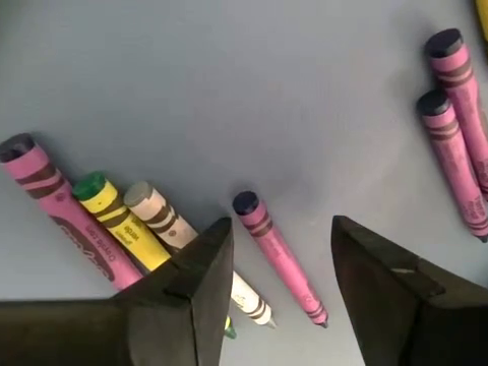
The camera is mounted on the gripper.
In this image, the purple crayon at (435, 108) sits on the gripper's right.
